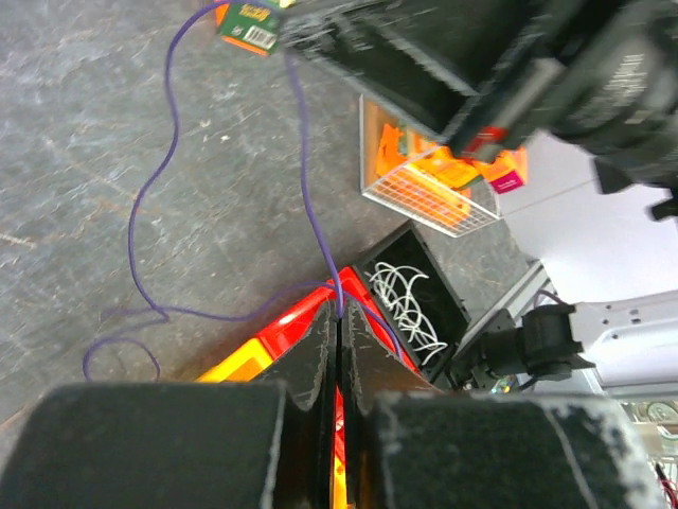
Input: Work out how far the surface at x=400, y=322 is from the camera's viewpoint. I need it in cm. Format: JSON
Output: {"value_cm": 47.7}
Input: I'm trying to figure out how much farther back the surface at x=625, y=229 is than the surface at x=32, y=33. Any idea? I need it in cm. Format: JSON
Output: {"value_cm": 35.8}
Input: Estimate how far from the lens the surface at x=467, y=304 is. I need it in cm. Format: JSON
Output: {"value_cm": 62.6}
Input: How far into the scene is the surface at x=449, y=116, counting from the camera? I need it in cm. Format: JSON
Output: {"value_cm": 17.3}
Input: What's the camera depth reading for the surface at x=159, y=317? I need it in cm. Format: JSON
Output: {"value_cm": 34.7}
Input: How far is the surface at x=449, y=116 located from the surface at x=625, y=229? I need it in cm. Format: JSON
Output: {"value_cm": 69.7}
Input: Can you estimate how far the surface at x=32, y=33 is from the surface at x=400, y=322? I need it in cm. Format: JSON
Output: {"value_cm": 44.5}
